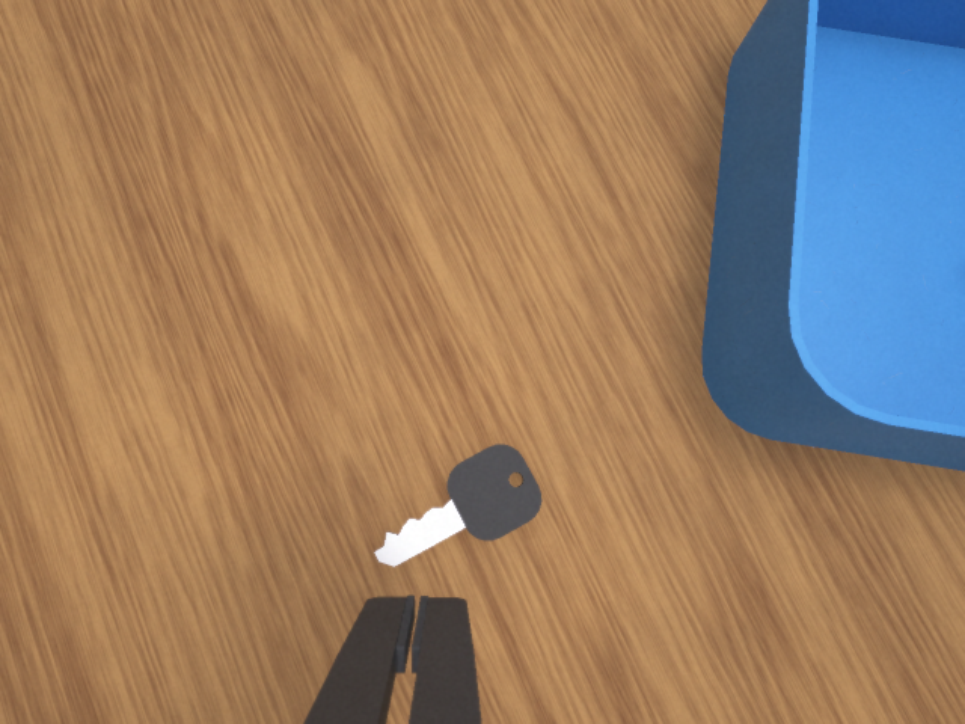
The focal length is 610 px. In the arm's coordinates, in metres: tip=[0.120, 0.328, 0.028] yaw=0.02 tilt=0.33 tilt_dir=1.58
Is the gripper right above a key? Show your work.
Key: pixel (472, 504)
Where the gripper would land: (436, 562)
Error right in the image ≈ 0.009 m
Error up in the image ≈ 0.016 m
Image right, in the arm's axes = (cos(yaw), sin(yaw)) = (cos(0.02), sin(0.02)) = (1.000, 0.020)
Image up, in the arm's axes = (-sin(yaw), cos(yaw)) = (-0.020, 1.000)
Move = error right × image right + error up × image up = 0.009 × (1.000, 0.020) + 0.016 × (-0.020, 1.000) = (0.009, 0.016) m
Target = tip + move = (0.120, 0.328) + (0.009, 0.016) = (0.129, 0.344) m
Length of the move = √(0.009² + 0.016²) = 0.018 m
Lined up (within 0.02 m)? 0.018 < 0.02, so yes
